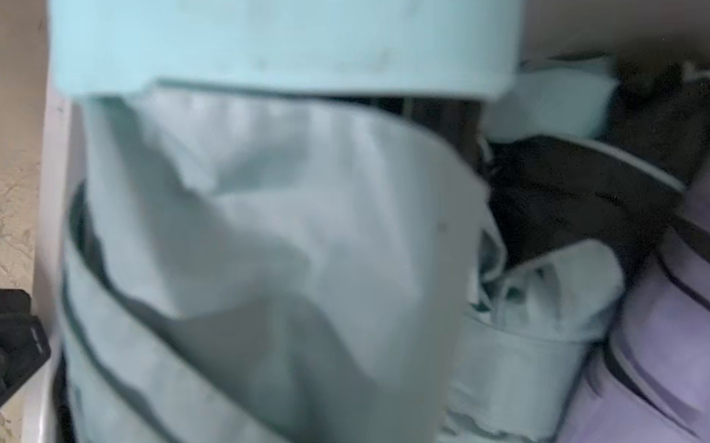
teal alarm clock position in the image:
no teal alarm clock in this image
grey-teal umbrella pixel:
(263, 289)
